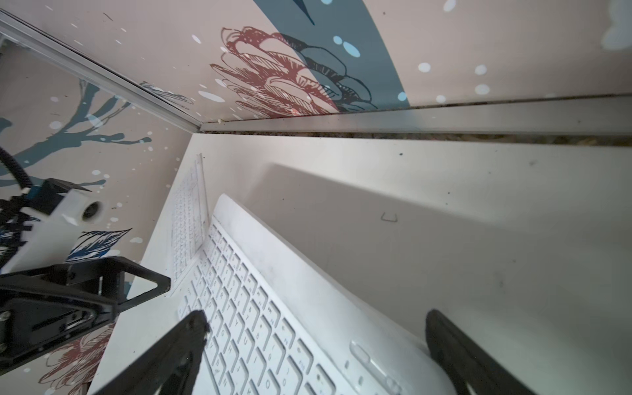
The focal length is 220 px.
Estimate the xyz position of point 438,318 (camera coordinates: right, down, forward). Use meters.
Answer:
(0.048, 0.044, 0.086)

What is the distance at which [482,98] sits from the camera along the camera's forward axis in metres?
0.164

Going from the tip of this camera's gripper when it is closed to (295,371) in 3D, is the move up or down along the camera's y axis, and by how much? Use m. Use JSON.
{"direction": "down", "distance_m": 0.043}

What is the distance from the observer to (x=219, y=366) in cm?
17.4

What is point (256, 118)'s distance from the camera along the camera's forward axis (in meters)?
0.420

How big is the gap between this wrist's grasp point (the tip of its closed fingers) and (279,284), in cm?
6.7

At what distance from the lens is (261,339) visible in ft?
0.499

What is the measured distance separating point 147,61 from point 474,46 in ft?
1.567

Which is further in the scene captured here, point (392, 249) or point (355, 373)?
point (392, 249)

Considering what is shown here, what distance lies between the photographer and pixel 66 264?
0.229m

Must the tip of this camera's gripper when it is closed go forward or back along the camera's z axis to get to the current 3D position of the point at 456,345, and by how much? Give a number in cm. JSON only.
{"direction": "back", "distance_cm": 2.1}

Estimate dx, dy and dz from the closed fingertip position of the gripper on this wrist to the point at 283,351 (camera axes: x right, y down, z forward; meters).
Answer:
(-0.019, 0.039, 0.041)

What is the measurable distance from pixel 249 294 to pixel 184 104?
526 millimetres

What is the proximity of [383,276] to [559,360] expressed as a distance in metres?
0.084

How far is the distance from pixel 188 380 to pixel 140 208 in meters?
0.692

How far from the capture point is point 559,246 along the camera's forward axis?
0.348 ft

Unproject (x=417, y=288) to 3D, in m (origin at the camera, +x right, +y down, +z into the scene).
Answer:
(0.065, 0.055, 0.141)

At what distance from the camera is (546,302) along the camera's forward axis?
4.09 inches

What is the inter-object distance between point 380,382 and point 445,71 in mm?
184

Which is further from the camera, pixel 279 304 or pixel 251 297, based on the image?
pixel 251 297

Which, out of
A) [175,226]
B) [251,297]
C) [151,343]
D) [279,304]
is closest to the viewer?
[279,304]

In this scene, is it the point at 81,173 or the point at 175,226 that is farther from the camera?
the point at 81,173

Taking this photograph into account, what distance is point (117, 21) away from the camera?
300 millimetres

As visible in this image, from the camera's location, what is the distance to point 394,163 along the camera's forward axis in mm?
177

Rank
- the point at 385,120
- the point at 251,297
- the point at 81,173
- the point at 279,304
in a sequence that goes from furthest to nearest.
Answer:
the point at 81,173, the point at 385,120, the point at 251,297, the point at 279,304

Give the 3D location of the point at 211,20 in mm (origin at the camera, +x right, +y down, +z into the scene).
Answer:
(-104, -164, 224)
